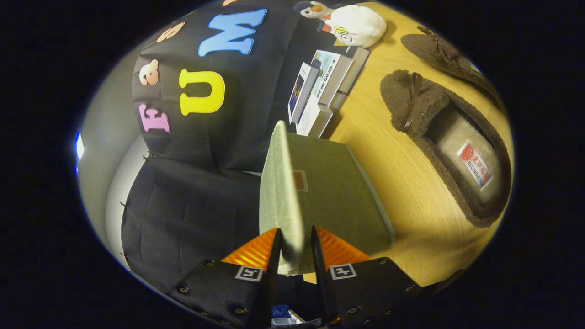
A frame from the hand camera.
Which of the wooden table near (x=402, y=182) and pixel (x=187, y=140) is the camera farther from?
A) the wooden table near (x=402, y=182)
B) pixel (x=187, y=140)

B

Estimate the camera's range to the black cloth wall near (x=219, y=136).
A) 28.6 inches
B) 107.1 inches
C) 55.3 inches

A

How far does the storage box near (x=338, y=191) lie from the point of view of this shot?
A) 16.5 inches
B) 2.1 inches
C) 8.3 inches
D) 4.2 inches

C

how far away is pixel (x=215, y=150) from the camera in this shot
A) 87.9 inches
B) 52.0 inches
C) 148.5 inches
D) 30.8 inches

D

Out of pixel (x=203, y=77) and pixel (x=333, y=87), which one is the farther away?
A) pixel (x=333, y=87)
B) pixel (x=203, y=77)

B

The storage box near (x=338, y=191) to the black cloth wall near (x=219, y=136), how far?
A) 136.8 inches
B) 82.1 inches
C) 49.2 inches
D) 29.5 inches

D

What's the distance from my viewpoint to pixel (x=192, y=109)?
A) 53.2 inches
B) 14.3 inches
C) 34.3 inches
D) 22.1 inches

D

